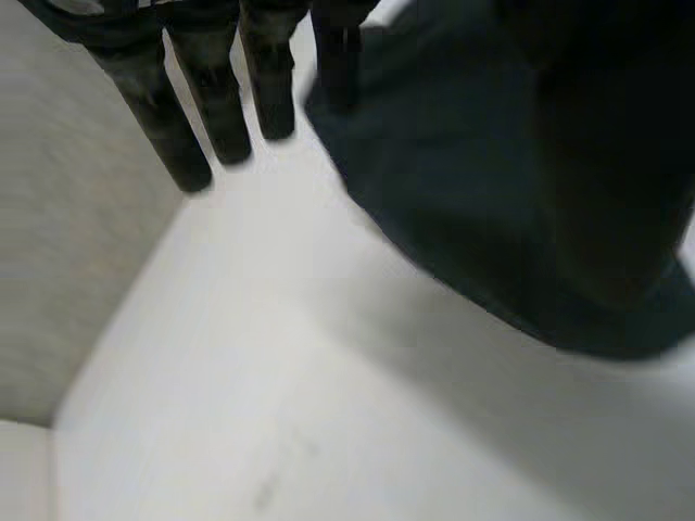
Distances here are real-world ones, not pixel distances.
how far the point at (51, 332) from the point at (39, 181)
A rough figure will do. Tell me briefly.
Looks like 247 millimetres.
Relative to the point at (373, 261), how far back does the point at (39, 181) sit? A rough figure will do. Tell me briefly.
Approximately 299 millimetres.
Can you tell if the point at (188, 431) is more than 200 millimetres away from the camera?
Yes.
Which is nearer to the camera, would you say: the point at (378, 381) or the point at (51, 199)? Tell me briefly.
It looks like the point at (378, 381) is nearer.
From the camera's point of view, is the point at (51, 332) or the point at (620, 394) farther away? Tell me briefly.
The farther one is the point at (51, 332).
